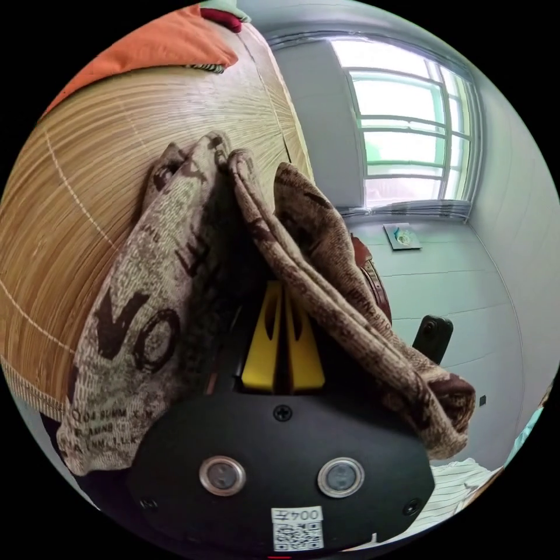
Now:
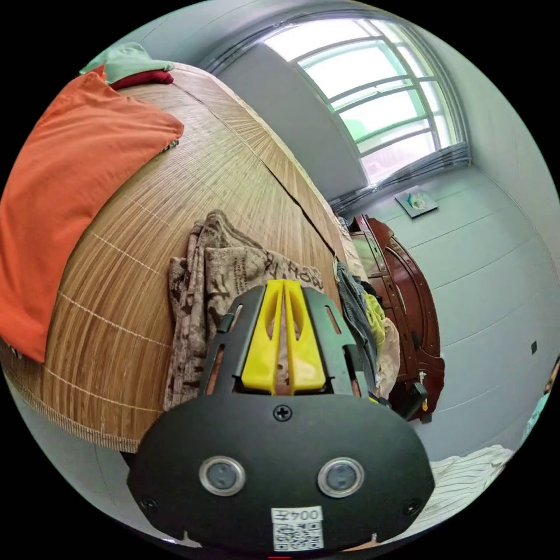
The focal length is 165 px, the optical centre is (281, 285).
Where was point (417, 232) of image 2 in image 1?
[394, 264]
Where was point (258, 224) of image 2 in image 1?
[262, 182]
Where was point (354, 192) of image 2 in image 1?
[348, 209]
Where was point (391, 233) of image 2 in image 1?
[369, 256]
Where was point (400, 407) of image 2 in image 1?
hidden
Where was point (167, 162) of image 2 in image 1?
[207, 78]
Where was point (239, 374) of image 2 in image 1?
on the gripper
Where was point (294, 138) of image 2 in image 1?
[313, 137]
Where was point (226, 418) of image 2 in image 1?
on the gripper
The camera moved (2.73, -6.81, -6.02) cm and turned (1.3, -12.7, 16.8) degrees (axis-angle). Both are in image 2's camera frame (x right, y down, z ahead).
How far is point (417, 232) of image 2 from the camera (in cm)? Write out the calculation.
Same point in image 1: (394, 264)
Lens distortion: too large to triangulate
Depth by eye ≈ 180.6 cm
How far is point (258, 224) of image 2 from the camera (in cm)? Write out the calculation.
Same point in image 1: (262, 182)
Lens distortion: too large to triangulate
Depth by eye ≈ 43.6 cm
